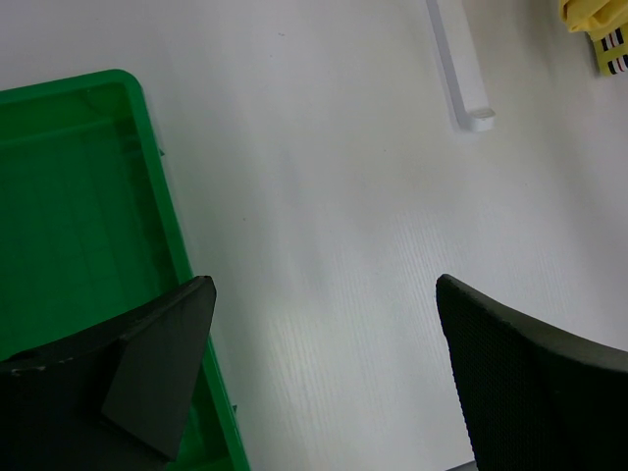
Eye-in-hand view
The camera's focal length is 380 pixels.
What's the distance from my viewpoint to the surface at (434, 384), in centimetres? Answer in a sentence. From the lens, the surface at (434, 384) is about 40 centimetres away.
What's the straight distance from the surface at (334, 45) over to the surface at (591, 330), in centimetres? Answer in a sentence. The 3D distance between the surface at (334, 45) and the surface at (591, 330) comes to 43 centimetres.
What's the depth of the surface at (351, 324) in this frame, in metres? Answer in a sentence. In camera coordinates, the surface at (351, 324) has a depth of 0.39 metres.
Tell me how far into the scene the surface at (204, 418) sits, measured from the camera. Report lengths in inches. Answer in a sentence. The depth of the surface at (204, 418) is 14 inches.
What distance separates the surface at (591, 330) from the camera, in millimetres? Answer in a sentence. Measured from the camera, the surface at (591, 330) is 432 millimetres away.
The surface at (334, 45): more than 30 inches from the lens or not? no
